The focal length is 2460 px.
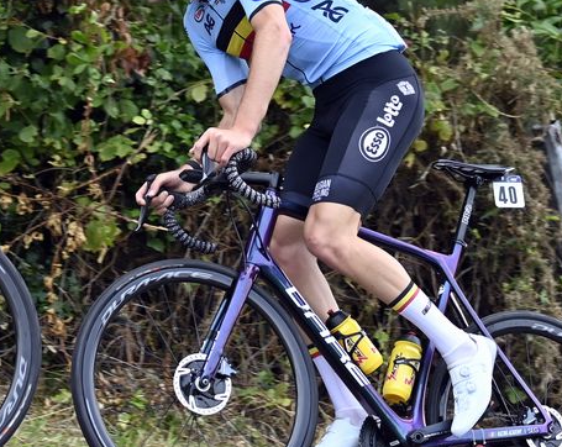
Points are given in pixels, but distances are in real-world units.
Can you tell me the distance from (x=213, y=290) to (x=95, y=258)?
10.8ft

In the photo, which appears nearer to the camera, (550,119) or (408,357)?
(408,357)

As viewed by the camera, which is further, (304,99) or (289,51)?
(304,99)

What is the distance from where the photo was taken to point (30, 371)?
8.25m

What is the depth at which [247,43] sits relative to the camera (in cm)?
906

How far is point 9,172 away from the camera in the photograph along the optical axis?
11716 mm

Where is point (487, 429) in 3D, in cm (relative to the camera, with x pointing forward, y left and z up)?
(931, -78, -78)

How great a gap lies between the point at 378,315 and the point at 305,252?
295cm

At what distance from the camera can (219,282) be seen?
877 centimetres

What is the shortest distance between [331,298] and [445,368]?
513 millimetres

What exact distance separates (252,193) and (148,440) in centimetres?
96

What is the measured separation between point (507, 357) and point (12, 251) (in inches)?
127

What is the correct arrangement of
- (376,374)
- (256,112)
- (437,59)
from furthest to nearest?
(437,59) > (376,374) > (256,112)

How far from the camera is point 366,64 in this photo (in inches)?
356

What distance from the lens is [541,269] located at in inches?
476

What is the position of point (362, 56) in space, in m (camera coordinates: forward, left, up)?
(9.02, -0.30, 0.61)

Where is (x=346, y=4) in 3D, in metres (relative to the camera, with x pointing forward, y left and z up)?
(9.07, -0.24, 0.81)

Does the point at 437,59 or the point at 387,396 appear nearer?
the point at 387,396

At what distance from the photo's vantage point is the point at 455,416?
906cm

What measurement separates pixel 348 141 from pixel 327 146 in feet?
1.71

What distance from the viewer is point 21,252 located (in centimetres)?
1198

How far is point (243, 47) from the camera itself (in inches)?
358

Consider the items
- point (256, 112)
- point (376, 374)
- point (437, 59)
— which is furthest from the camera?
point (437, 59)
